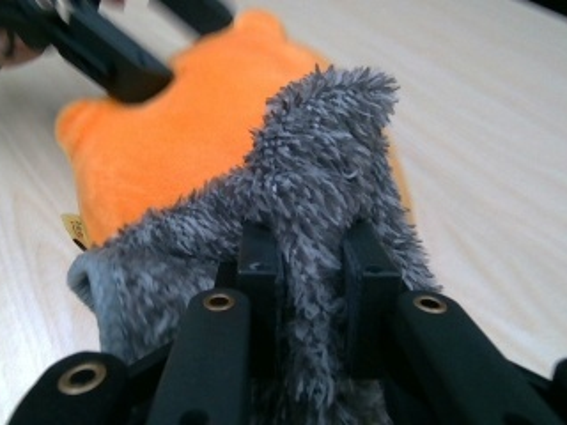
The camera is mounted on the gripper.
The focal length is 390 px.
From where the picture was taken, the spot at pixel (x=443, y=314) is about 6.7 centimeters away.
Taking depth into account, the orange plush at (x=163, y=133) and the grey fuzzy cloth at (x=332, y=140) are 7.8 centimeters apart.
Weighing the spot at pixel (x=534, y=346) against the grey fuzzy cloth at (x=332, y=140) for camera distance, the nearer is the grey fuzzy cloth at (x=332, y=140).
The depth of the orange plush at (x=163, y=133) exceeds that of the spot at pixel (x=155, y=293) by 5.4 centimeters.
